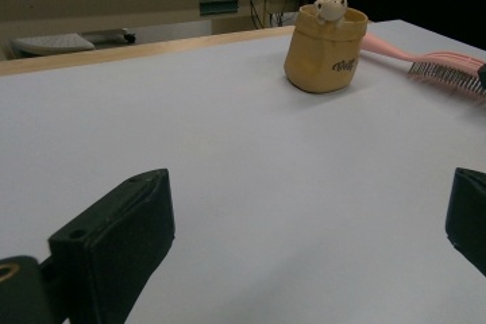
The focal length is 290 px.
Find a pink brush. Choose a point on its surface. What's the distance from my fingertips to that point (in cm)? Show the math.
Where the fingertips would meet: pixel (303, 181), depth ~ 11.4 cm
Pink brush: pixel (450, 68), depth ~ 36.0 cm
Ahead = object depth - fingertip depth = 36.0 - 11.4 = 24.6 cm
Right of the fingertips ~ 20.2 cm
Down from the fingertips ~ -12.4 cm
Total distance = sqrt(ahead**2 + right**2 + down**2) = sqrt(24.6**2 + 20.2**2 + (-12.4)**2) = 34.2 cm
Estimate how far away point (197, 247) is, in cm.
17.1
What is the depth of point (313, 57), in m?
0.31
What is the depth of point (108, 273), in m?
0.06
